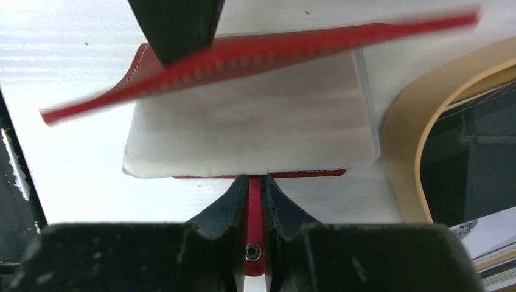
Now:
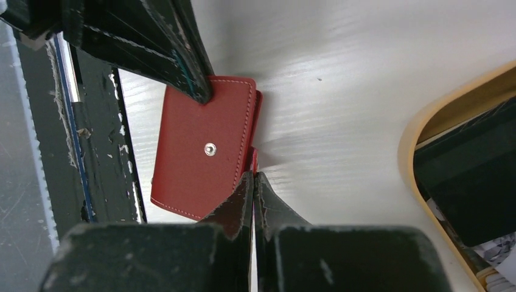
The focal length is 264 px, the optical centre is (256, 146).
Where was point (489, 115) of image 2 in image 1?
[497, 95]
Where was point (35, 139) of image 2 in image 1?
out of view
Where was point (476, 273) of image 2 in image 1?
hidden
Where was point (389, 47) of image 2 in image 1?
out of view
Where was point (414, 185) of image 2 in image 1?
[417, 172]
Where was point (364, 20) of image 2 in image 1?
out of view
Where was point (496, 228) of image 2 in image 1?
[467, 213]
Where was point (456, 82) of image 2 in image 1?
[461, 47]
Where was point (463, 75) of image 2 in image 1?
[470, 40]
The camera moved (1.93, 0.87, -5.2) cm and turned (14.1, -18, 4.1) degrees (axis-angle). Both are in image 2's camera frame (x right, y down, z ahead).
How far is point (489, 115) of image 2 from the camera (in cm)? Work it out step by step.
In image 1: (497, 95)
Lens distortion: small
With the camera's turn undone = (497, 95) rotated by (-14.1, 18, -4.1) degrees = (700, 124)
Shift in x = 700 - 489 = 211 px
Pixels from centre = 700 - 256 = 444 px
Depth = (focal length * move right - pixels from centre * move ahead) / shift = (264 * 1.93 - 444 * (-5.2)) / 211 = (509.52 - (-2308.8)) / 211 = 2818.32 / 211 = 13.4 cm
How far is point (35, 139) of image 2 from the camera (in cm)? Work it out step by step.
In image 1: out of view, so can't triangulate
Estimated depth: about 27.4 cm
